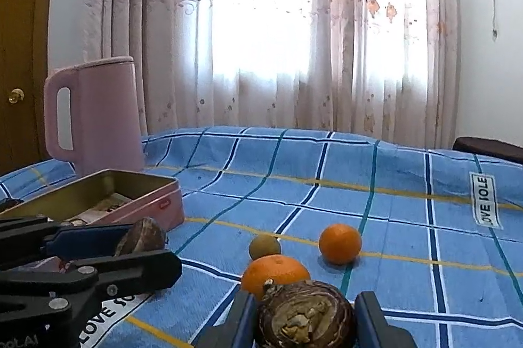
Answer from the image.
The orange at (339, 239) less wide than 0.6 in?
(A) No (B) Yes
A
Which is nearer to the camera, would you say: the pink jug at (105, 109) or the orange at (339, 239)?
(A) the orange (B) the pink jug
A
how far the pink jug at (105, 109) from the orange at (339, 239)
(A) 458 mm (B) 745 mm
A
